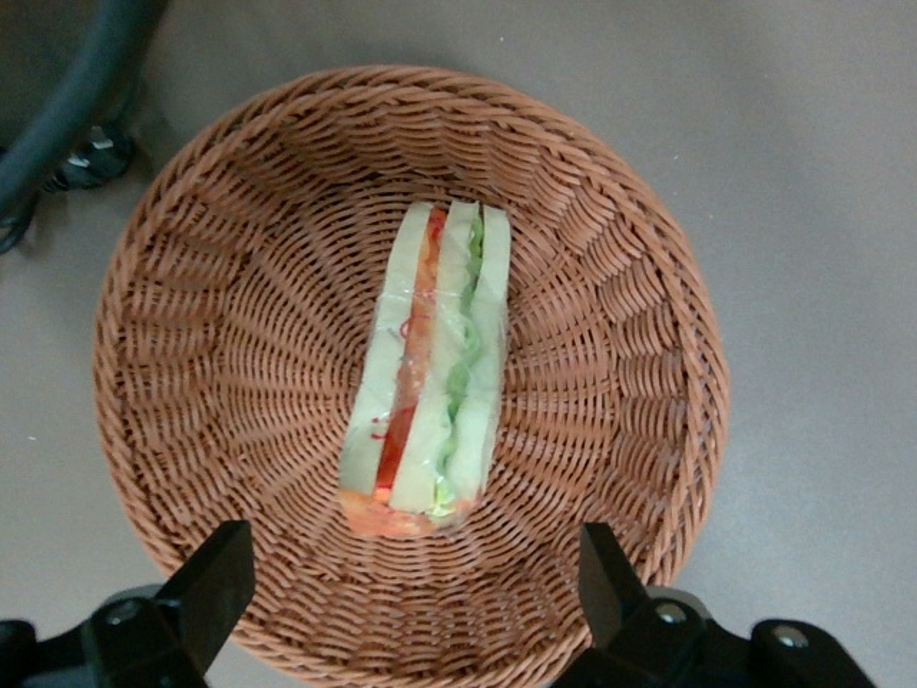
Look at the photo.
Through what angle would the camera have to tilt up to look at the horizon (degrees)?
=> 78 deg
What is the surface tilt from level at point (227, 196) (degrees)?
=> 62 deg
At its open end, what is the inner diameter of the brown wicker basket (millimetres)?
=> 272 millimetres
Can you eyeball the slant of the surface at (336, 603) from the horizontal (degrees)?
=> 59 deg
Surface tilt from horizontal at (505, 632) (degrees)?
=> 66 deg
